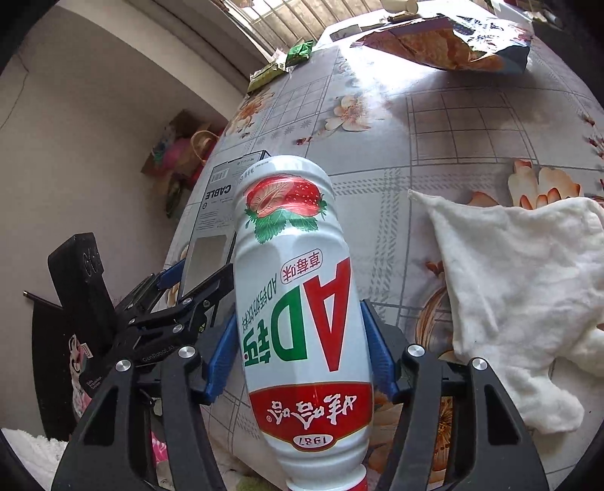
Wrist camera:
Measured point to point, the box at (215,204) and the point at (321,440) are 21 centimetres apart.
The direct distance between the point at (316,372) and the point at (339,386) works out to 1 centimetre.
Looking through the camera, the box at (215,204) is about 22 centimetres away.
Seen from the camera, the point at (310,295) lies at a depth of 9 centimetres.
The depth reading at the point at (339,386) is 7 centimetres.
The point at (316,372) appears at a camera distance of 8 centimetres.
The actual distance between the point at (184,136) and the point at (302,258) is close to 138 centimetres.
